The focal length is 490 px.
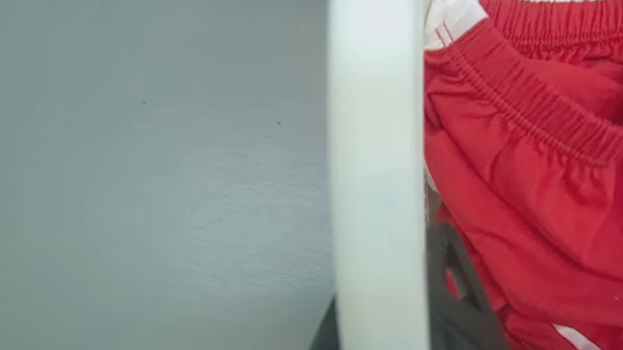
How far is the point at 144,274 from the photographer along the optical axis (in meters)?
0.220

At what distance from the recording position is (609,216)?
153 millimetres

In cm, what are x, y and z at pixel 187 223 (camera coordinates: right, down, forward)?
(-5.2, 2.1, 22.0)

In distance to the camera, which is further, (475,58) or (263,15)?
(263,15)

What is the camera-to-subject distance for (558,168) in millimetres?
149

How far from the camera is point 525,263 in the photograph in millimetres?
159

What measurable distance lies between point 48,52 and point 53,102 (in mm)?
21

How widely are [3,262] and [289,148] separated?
0.422 feet

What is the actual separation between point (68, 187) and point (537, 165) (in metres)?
0.189

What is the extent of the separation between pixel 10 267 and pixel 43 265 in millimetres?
14

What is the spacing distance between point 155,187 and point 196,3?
0.265 ft

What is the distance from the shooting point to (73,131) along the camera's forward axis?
0.226m

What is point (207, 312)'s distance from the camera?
21.8 centimetres

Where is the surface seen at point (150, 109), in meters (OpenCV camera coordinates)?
(-0.067, -0.027, 0.225)

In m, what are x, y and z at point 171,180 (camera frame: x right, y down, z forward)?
(-0.058, 0.003, 0.222)

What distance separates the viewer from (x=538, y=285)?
15.9 centimetres

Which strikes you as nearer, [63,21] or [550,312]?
[550,312]

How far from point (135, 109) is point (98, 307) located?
0.280ft

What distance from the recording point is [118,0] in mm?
228

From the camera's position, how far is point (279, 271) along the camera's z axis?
0.217 meters

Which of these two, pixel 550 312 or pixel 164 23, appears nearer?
pixel 550 312
